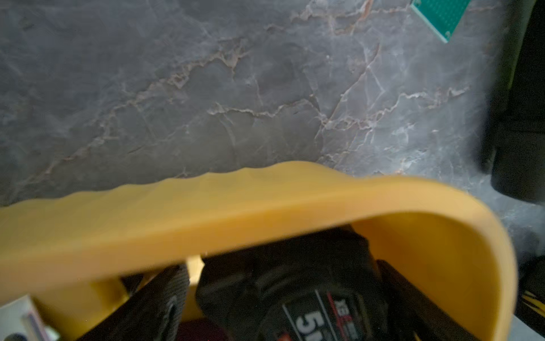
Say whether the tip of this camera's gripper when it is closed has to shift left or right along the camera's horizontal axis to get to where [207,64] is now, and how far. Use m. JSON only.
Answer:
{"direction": "left", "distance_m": 0.029}

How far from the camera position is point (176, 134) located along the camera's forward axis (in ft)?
0.276

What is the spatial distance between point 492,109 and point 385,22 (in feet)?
0.316

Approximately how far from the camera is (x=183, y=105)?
3.25 inches

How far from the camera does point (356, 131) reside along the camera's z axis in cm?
10.4

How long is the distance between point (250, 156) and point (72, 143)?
7.2cm

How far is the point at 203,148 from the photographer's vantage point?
0.289ft

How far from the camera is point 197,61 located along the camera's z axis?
80 millimetres

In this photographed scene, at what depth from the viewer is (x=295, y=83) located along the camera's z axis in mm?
91

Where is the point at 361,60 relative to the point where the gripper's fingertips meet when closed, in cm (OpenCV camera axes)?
(4.4, -10.0, 0.1)

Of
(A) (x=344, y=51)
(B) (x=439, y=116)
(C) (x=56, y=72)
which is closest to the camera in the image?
(C) (x=56, y=72)

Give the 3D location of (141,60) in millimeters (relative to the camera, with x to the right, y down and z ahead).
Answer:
(-53, -40, 76)

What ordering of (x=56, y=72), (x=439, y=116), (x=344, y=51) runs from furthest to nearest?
(x=439, y=116)
(x=344, y=51)
(x=56, y=72)

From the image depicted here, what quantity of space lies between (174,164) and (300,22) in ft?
0.271

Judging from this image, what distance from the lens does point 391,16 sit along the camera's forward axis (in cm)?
9.5

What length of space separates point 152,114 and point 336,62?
88 millimetres

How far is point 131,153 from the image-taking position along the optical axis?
0.082 m

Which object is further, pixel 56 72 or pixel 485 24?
pixel 485 24

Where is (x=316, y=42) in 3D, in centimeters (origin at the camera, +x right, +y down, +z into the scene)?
(2.0, -5.5, 8.9)

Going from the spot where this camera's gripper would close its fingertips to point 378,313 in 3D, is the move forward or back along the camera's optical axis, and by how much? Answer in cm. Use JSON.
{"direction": "back", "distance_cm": 3.2}

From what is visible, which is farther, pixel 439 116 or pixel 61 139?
pixel 439 116

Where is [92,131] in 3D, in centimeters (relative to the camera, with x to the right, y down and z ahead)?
(-7.4, -1.3, 7.7)

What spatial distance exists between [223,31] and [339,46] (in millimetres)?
54

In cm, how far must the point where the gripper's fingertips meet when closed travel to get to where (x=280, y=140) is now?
6.3

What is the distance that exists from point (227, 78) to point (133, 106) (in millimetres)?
40

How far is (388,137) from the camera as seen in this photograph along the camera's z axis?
0.110 metres

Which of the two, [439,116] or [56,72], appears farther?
[439,116]
